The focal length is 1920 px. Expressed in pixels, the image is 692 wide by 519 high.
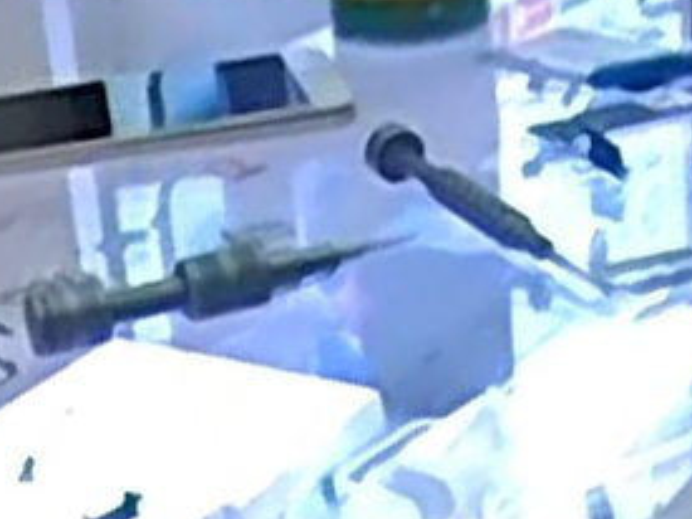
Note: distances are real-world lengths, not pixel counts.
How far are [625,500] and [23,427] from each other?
1.235 feet

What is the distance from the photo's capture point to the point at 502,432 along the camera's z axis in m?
0.736

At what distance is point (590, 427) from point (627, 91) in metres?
0.146

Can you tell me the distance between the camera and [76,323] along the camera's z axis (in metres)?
0.502

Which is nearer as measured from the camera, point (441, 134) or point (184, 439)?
point (441, 134)

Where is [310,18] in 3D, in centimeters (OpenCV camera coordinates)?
(-1.6, -10.7, 85.5)

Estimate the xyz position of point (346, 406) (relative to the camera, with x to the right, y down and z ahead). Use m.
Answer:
(0.000, 0.076, 0.994)

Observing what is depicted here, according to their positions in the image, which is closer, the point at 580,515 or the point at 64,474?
the point at 580,515

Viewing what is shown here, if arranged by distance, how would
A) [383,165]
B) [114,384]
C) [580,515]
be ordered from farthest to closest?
[114,384]
[580,515]
[383,165]

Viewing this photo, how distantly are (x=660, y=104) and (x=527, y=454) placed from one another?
0.155 meters

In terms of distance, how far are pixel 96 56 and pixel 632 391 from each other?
37.3cm

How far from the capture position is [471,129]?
77.4cm

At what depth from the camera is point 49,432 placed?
1.003 meters

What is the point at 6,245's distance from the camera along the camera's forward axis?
59.7cm

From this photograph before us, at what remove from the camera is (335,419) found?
99.6 cm

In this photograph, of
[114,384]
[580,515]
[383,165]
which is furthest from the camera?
[114,384]

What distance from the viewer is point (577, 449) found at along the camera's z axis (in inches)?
29.14

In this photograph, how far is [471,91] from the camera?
758mm

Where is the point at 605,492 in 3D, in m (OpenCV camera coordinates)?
(0.098, 0.088, 0.734)

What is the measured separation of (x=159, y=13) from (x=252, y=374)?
0.198 m

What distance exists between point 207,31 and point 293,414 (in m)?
0.217

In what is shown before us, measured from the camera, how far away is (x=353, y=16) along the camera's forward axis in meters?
0.767

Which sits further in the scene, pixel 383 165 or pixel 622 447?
pixel 622 447
